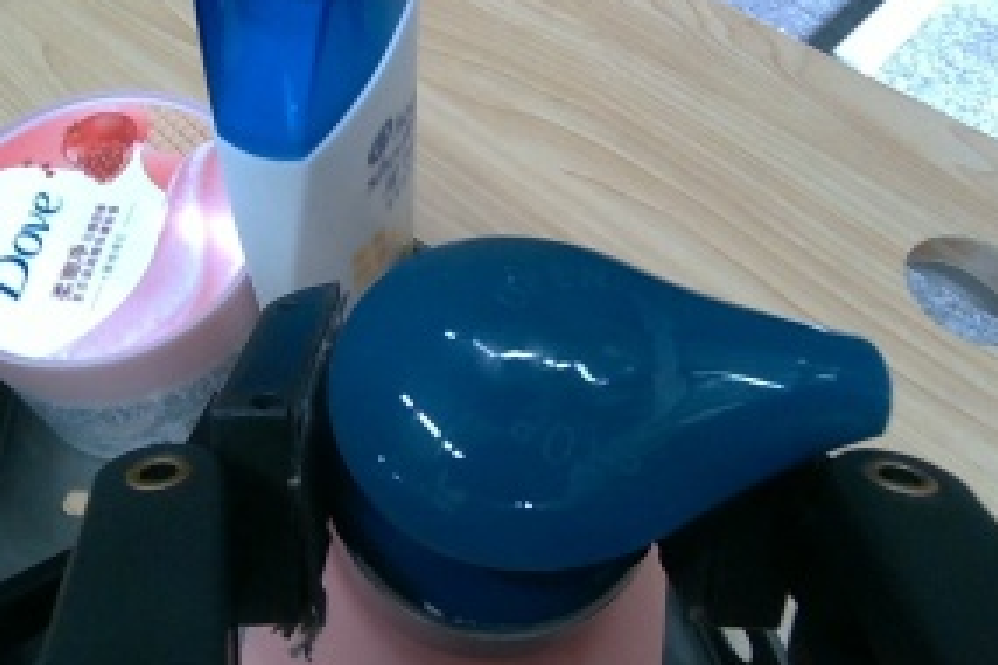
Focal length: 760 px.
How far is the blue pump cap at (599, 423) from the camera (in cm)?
7.5
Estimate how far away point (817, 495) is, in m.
0.074
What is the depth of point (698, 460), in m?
0.069
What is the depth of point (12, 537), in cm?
23.2
